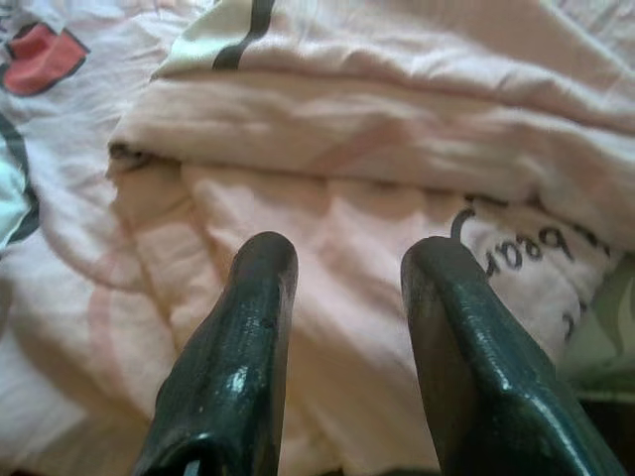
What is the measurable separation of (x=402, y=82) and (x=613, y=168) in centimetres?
9.4

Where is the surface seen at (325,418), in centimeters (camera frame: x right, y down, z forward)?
(0.4, 8.3, 18.3)

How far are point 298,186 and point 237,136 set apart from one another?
0.04m

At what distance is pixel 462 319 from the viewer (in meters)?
0.06

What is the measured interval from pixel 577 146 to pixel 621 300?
9.0cm

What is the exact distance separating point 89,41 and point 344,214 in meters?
0.26

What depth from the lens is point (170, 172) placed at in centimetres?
20.7

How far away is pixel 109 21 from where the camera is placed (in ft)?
1.01

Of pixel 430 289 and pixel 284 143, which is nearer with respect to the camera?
pixel 430 289

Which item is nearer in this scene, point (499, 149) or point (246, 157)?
point (499, 149)

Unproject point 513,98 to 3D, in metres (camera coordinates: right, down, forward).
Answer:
(0.083, -0.059, 0.168)

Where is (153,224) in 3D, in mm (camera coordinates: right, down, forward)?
(-87, -7, 211)

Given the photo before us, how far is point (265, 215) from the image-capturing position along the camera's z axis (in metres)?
0.19

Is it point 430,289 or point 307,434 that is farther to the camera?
point 307,434

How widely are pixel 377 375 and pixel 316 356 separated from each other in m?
0.03

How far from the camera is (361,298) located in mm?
173

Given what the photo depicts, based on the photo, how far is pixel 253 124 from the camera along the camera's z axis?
0.19 m

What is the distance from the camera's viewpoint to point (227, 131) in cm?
19.1

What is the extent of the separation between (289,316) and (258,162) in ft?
0.40

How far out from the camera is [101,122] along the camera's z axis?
0.864ft

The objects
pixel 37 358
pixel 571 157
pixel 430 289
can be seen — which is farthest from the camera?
pixel 37 358

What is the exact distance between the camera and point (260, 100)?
18.6 centimetres

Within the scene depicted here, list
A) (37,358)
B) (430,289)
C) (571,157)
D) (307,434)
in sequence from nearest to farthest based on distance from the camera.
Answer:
(430,289) < (571,157) < (307,434) < (37,358)
